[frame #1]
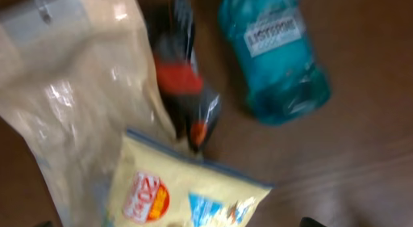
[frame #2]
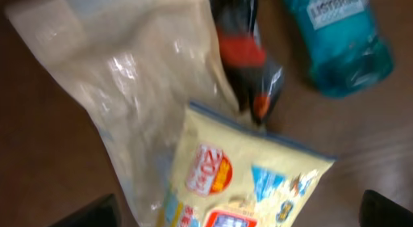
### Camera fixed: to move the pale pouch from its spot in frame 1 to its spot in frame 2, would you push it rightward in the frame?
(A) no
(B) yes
B

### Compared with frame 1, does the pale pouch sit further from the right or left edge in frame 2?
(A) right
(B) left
B

